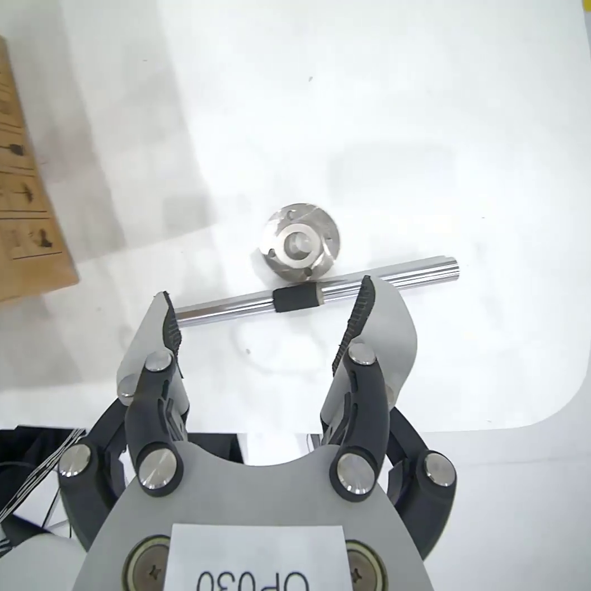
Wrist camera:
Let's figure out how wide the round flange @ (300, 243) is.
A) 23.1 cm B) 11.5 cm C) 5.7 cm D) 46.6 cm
C
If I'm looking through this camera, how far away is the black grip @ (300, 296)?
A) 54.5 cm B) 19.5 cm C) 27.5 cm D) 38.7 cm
B
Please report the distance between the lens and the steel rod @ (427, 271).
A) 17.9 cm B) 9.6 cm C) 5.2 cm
A
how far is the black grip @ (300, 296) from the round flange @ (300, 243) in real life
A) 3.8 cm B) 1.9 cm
A
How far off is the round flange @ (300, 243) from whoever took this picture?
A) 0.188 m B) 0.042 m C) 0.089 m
A
